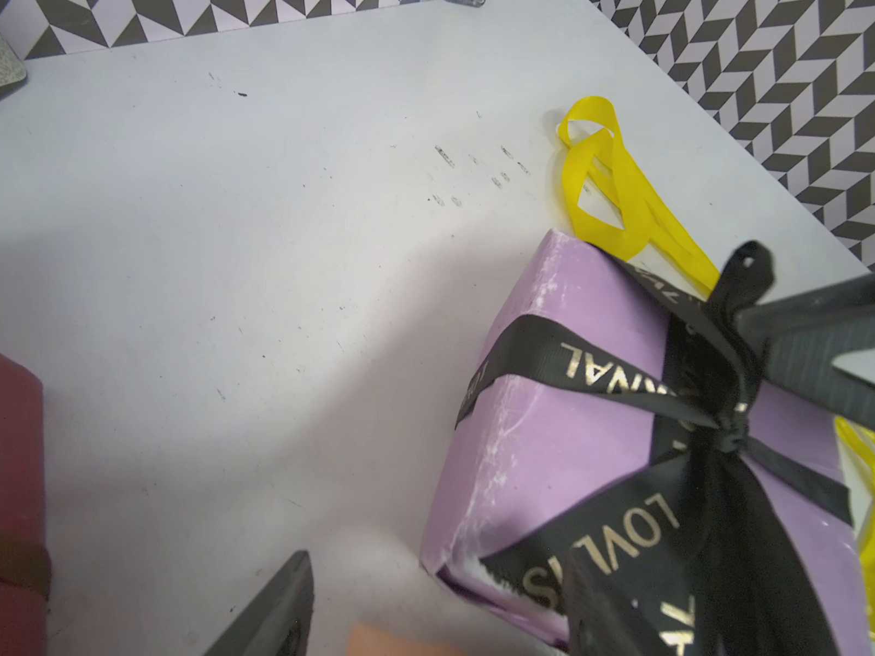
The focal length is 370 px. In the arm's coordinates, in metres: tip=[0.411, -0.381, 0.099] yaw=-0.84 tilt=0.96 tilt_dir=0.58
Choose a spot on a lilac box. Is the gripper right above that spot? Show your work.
Lilac box: pixel (543, 445)
Spot straight below the gripper: (377, 550)
Error right in the picture ≈ 0.042 m
Error up in the picture ≈ 0.028 m
Picture right, in the arm's axes = (cos(yaw), sin(yaw)) = (cos(-0.84), sin(-0.84)) = (0.667, -0.745)
Picture up, in the arm's axes = (-sin(yaw), cos(yaw)) = (0.745, 0.667)
Move = error right · picture right + error up · picture up = 0.042 · (0.667, -0.745) + 0.028 · (0.745, 0.667) = (0.049, -0.013) m
New position = tip + move = (0.411, -0.381) + (0.049, -0.013) = (0.460, -0.394) m
Length of the move = √(0.049² + (-0.013)²) = 0.051 m
Lined up (within 0.02 m)? 0.051 ≥ 0.02, so no
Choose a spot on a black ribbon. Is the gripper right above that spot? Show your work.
Black ribbon: pixel (725, 566)
Spot straight below the gripper: (377, 550)
Error right in the picture ≈ 0.093 m
Error up in the picture ≈ -0.004 m
Picture right, in the arm's axes = (cos(yaw), sin(yaw)) = (cos(-0.84), sin(-0.84)) = (0.667, -0.745)
Picture up, in the arm's axes = (-sin(yaw), cos(yaw)) = (0.745, 0.667)
Move = error right · picture right + error up · picture up = 0.093 · (0.667, -0.745) + (-0.004) · (0.745, 0.667) = (0.059, -0.072) m
New position = tip + move = (0.411, -0.381) + (0.059, -0.072) = (0.470, -0.453) m
Length of the move = √(0.059² + (-0.072)²) = 0.093 m
Lined up (within 0.02 m)? 0.093 ≥ 0.02, so no
